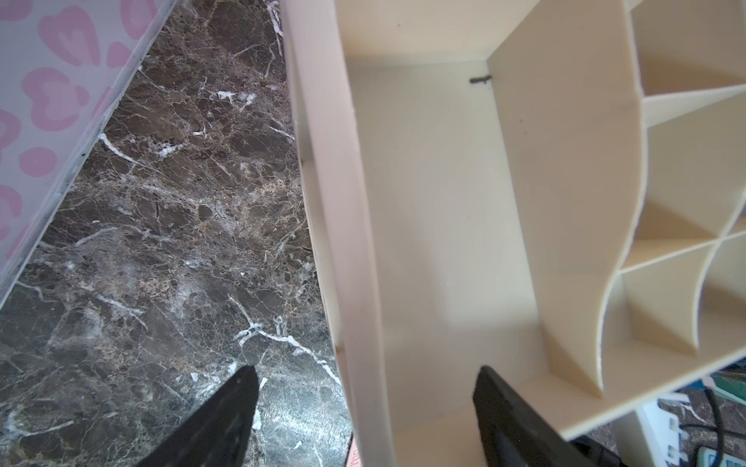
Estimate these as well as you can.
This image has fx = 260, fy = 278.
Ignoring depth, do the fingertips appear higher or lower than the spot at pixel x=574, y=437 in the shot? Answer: higher
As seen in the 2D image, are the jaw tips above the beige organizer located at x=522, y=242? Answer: no
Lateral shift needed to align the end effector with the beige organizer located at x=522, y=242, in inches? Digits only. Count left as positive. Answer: -2.8
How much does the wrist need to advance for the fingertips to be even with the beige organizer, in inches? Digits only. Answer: 1.6
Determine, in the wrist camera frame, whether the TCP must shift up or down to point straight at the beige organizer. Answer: up
